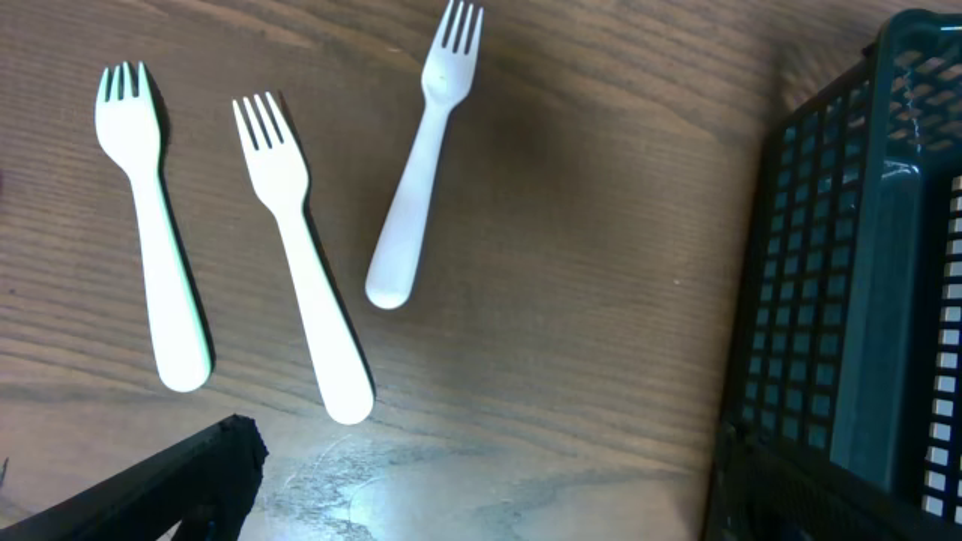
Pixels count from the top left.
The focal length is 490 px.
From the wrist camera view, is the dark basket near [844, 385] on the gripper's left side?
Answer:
no
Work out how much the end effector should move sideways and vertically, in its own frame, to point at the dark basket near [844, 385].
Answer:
Shift 134 mm to the right and 45 mm down.
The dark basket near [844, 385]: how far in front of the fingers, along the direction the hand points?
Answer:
That'd be 72 mm.
